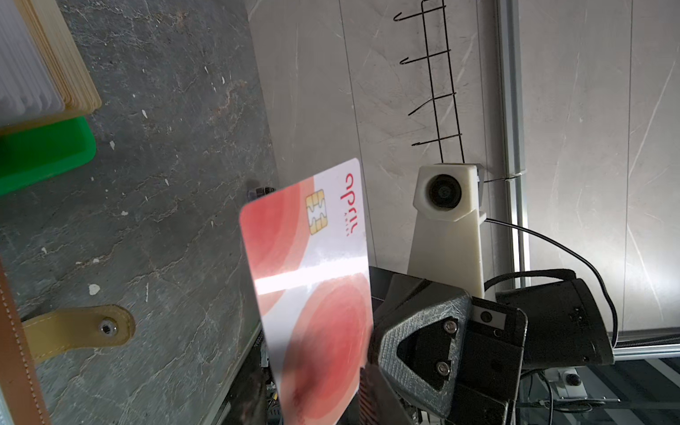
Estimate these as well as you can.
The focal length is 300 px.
depth at point (108, 308) - 14 centimeters
point (363, 288) camera depth - 12 centimeters
point (113, 370) camera depth - 18 centimeters
camera-to-point (287, 269) distance - 8 centimeters
deeper object, point (556, 50) vs point (172, 70) - Point (556, 50)
